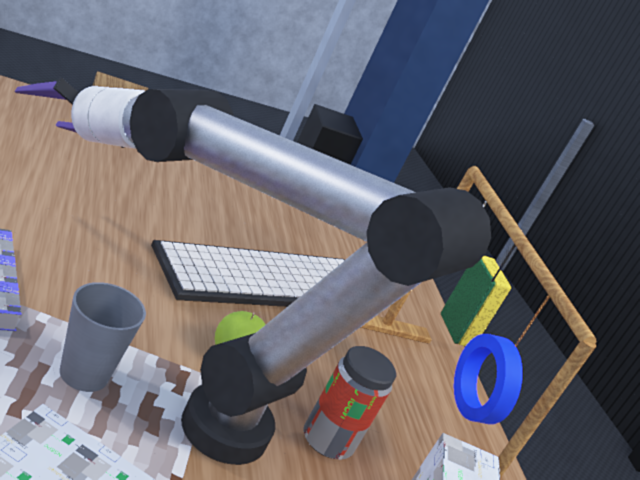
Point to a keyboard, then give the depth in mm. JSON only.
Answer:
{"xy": [239, 273], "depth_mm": 1301}

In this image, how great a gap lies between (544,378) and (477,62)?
76.79 inches

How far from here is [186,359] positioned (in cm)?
110.7

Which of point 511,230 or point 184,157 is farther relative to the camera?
point 511,230

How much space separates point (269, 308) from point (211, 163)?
1.282 feet

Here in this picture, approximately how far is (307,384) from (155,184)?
19.28 inches

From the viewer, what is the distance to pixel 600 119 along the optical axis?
3.679 metres

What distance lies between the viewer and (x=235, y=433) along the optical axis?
38.45 inches

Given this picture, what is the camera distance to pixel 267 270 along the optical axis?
134.2 cm

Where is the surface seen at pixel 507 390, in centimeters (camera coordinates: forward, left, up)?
(100.7, -22.1, -17.7)

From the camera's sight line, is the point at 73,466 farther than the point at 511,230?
No

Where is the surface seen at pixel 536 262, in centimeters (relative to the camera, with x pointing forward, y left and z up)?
(103.6, -26.3, -2.7)

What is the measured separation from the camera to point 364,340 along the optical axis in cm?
132.1

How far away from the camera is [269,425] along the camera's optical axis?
1012 mm

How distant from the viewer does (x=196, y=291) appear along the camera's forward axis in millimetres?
1219

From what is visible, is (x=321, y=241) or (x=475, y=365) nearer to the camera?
(x=475, y=365)

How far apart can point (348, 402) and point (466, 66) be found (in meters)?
3.929

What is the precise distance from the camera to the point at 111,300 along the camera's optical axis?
3.277ft
